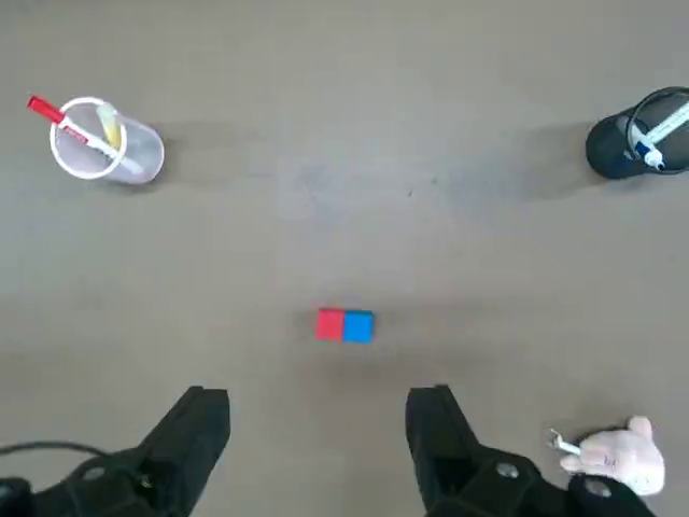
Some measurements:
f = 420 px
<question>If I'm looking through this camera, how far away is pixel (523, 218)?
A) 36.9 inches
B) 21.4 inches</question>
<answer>B) 21.4 inches</answer>
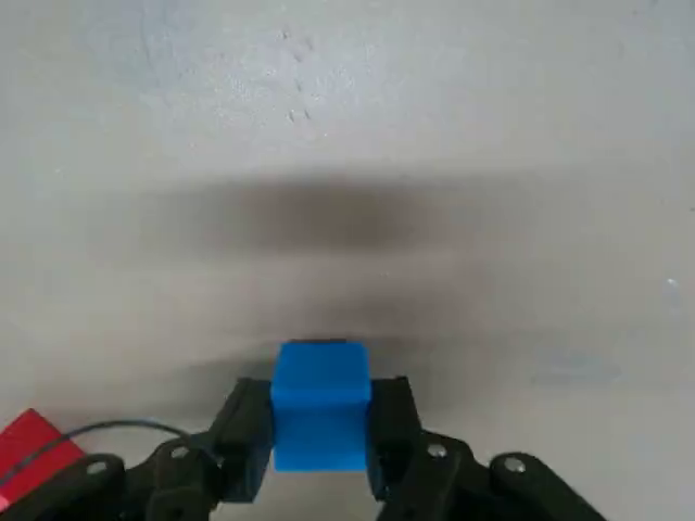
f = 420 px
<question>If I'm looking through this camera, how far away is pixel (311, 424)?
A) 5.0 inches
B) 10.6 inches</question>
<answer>A) 5.0 inches</answer>
